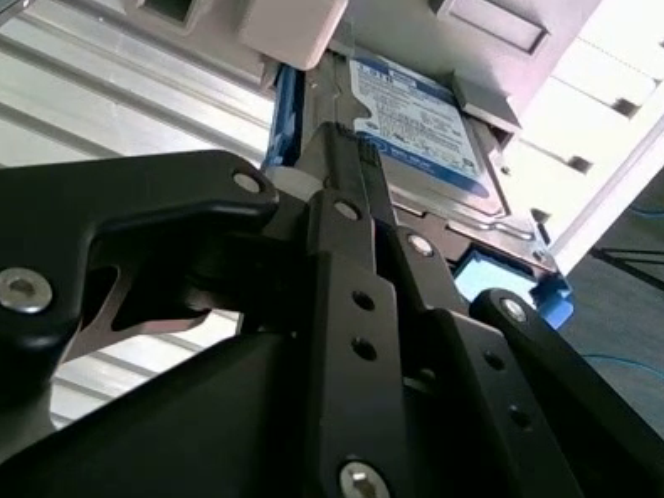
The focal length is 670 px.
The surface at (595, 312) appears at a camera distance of 1513 mm.
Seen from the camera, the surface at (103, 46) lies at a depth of 344 mm.
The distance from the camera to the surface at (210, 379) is 79 mm.
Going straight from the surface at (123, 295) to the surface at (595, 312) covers 1545 mm.
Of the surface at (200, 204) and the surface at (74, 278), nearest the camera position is the surface at (74, 278).
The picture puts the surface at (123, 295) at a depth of 102 mm.
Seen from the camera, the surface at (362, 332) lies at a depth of 89 mm.
